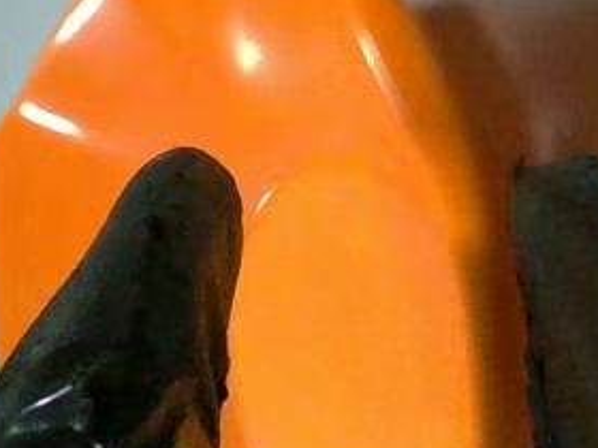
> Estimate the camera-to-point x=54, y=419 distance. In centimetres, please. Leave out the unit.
6.4
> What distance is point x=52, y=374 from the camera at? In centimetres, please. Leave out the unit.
6.6
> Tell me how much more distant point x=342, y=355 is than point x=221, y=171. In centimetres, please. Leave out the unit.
9.5
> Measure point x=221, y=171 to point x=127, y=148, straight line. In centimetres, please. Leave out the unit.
15.7
